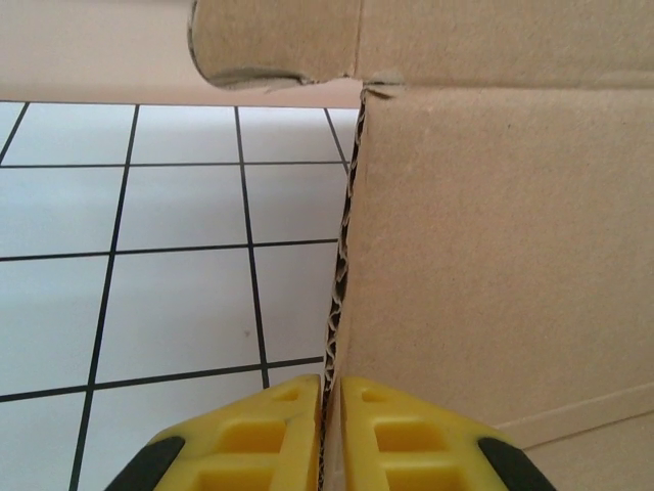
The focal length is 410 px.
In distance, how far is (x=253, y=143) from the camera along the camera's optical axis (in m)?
0.399

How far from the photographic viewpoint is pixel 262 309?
281 millimetres

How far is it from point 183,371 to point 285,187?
18.3 centimetres

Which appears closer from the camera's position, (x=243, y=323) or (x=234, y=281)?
(x=243, y=323)

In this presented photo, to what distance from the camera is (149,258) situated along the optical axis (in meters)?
0.295

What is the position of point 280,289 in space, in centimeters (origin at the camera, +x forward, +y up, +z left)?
(29.3, -3.0, 3.2)

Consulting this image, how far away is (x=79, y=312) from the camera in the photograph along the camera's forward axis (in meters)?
0.260

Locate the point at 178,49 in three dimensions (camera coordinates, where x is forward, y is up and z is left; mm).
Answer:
(393, 194, 144)

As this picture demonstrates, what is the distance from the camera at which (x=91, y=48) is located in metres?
0.377

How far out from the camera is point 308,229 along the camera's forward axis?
336 millimetres

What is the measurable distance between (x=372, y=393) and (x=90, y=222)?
299 mm

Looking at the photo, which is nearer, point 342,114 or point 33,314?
point 33,314

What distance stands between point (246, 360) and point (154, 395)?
56mm

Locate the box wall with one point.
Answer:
[491,256]

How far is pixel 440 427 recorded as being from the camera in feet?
0.227

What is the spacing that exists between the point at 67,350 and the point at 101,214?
11.6cm

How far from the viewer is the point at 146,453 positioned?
0.197 ft

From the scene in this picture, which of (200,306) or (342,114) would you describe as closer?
(200,306)
